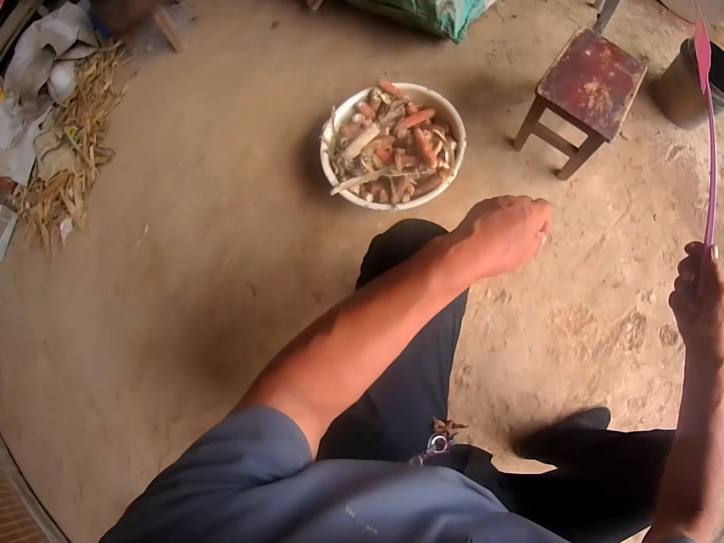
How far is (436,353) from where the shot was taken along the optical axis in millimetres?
416

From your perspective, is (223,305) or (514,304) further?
(223,305)

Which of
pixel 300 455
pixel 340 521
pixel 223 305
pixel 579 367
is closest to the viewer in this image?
pixel 340 521

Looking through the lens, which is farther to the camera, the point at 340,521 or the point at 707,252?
the point at 707,252

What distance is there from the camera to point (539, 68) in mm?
913

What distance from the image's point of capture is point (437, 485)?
13.05 inches

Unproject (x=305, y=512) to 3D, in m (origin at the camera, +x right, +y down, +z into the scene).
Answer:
(-0.048, 0.168, 0.216)

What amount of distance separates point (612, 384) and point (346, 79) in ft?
3.821

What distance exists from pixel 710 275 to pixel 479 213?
1.021ft

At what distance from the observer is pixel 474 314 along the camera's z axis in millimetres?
866

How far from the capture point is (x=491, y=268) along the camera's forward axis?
0.339 metres

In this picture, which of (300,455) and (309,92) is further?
(309,92)

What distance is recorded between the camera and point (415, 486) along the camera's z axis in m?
0.313

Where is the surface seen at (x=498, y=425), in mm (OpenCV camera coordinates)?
(328, 397, 828)

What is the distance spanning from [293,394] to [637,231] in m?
0.992

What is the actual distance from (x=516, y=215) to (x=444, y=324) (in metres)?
0.146

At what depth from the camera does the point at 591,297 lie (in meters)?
0.827

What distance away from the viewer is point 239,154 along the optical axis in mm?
1016

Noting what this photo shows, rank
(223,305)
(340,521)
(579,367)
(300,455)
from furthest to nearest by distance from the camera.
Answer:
(223,305) → (579,367) → (300,455) → (340,521)

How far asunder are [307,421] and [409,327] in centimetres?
14.0

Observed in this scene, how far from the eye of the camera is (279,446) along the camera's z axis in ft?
0.893

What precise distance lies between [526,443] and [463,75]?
1034 mm

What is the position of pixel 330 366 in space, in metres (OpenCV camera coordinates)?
(-0.032, 0.089, 0.340)
